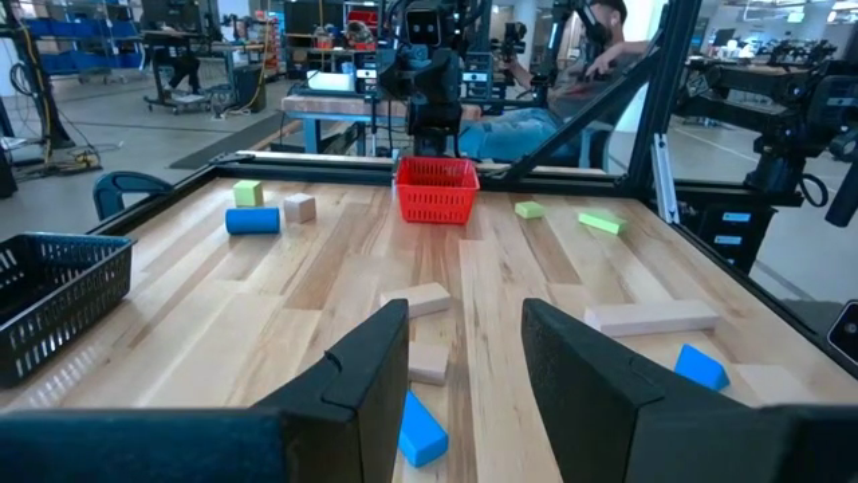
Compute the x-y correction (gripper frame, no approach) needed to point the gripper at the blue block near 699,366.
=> right: 0.195 metres, then down: 0.146 metres
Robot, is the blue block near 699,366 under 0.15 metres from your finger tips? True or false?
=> false
